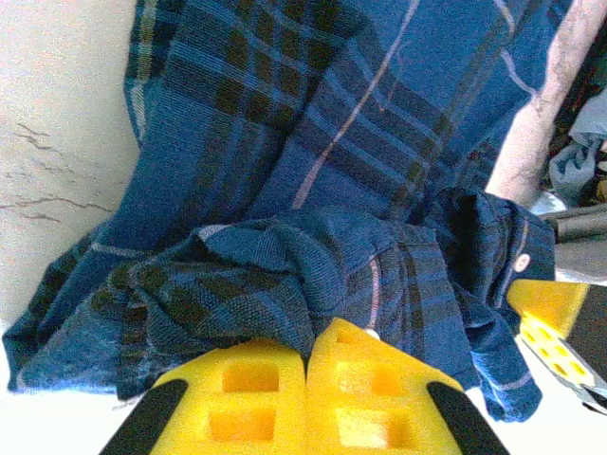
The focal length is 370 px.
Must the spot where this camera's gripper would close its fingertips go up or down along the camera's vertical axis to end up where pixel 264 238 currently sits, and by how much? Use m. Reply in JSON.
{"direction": "up", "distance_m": 0.027}

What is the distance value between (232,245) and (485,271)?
16.2cm

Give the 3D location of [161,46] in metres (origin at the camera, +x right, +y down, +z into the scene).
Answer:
(-0.041, -0.053, 0.109)

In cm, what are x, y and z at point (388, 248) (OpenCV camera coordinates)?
(2.7, 0.7, 11.4)

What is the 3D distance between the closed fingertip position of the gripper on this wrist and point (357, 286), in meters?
0.021

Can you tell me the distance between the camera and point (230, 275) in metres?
0.081

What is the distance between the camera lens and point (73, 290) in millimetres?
111

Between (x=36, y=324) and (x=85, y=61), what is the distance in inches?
3.21

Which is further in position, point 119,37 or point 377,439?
point 119,37

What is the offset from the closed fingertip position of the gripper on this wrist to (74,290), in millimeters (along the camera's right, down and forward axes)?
(-70, -10, 16)

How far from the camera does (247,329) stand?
7.3 cm

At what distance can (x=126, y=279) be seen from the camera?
86 millimetres

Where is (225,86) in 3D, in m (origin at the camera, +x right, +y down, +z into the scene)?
(-0.023, -0.041, 0.109)

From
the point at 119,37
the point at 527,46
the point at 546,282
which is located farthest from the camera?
the point at 546,282

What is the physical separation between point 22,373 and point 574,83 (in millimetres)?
454

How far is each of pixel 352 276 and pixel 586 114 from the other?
0.364m

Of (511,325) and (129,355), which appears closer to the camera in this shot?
(129,355)

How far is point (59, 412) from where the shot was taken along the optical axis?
0.461 feet

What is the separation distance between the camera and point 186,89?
10.4 centimetres

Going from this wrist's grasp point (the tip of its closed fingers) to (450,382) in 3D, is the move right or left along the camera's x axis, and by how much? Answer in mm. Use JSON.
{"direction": "right", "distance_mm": 25}

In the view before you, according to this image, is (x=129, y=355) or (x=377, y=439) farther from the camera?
(x=129, y=355)

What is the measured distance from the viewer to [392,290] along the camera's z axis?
0.375 ft

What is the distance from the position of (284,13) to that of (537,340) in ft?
0.750

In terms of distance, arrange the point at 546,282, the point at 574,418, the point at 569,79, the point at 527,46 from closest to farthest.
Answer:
the point at 527,46 < the point at 546,282 < the point at 569,79 < the point at 574,418

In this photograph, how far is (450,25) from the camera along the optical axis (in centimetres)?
13.8

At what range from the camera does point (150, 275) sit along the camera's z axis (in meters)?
0.082
